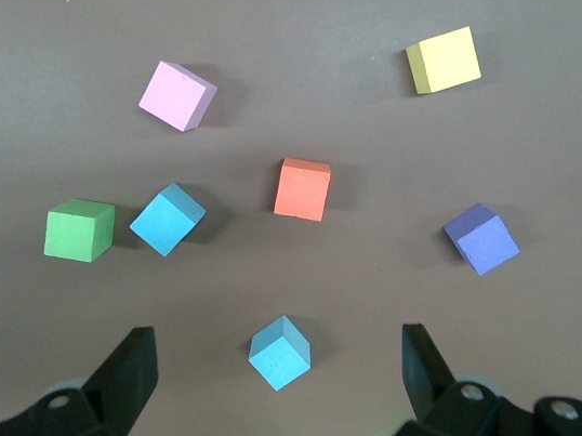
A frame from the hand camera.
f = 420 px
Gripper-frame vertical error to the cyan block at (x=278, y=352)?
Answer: It's 22 centimetres down in the gripper's frame.
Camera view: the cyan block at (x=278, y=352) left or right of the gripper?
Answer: It's left for the cyan block at (x=278, y=352).
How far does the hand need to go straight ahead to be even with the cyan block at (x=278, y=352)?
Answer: 37 centimetres in the pointing direction.
